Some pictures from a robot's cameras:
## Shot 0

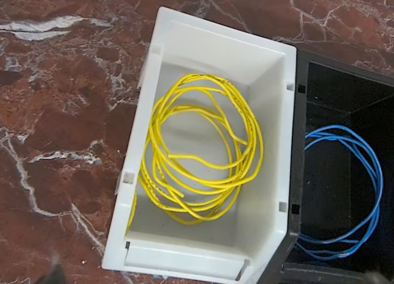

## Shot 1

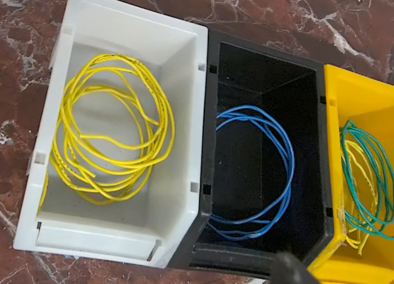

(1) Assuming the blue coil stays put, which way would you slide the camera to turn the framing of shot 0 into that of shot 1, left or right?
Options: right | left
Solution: right
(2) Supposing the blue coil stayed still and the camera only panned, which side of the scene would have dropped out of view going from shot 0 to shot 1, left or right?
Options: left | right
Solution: left
